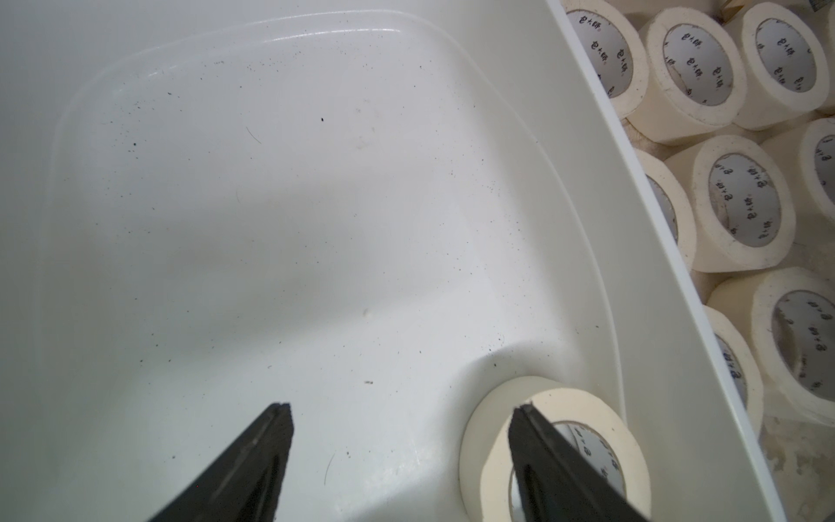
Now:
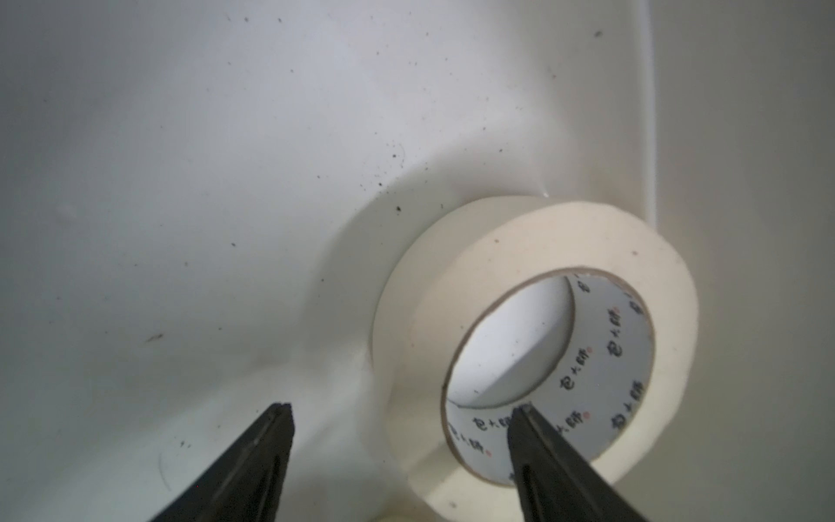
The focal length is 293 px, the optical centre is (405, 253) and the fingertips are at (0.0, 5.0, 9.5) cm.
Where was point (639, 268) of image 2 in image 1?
[615, 439]
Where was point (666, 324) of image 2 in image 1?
[631, 482]
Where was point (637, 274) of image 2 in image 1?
[614, 442]
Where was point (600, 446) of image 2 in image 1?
out of view
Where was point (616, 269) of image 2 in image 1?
[604, 436]
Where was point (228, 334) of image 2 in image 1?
[399, 396]
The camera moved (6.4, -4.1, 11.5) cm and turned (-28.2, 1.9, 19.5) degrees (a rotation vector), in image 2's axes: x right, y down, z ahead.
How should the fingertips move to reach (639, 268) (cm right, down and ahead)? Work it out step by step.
Same point in image 1: (615, 439)
Lens distortion: small, but non-square pixels can throw off triangulation
Estimated depth ≈ 9.7 cm
Right of the camera = (x - centre x) × depth / focal length = (639 - 405) × 9.7 / 293 = 7.7 cm
Down from the camera = (y - centre y) × depth / focal length = (268 - 253) × 9.7 / 293 = 0.5 cm
Offset = (right, down, depth) - fingertips = (7.7, 0.5, 9.7) - (0.0, 5.0, 9.5) = (7.7, -4.5, 0.2) cm
Between the fingers? no
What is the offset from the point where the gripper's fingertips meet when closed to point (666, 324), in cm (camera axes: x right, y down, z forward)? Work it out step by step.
Same point in image 1: (631, 482)
Lens distortion: small, but non-square pixels can throw off triangulation
Estimated depth ≈ 10.4 cm
Right of the camera = (x - centre x) × depth / focal length = (666 - 405) × 10.4 / 293 = 9.3 cm
Down from the camera = (y - centre y) × depth / focal length = (324 - 253) × 10.4 / 293 = 2.5 cm
Offset = (right, down, depth) - fingertips = (9.3, 2.5, 10.4) - (0.0, 5.0, 9.5) = (9.3, -2.5, 0.9) cm
Between the fingers? no
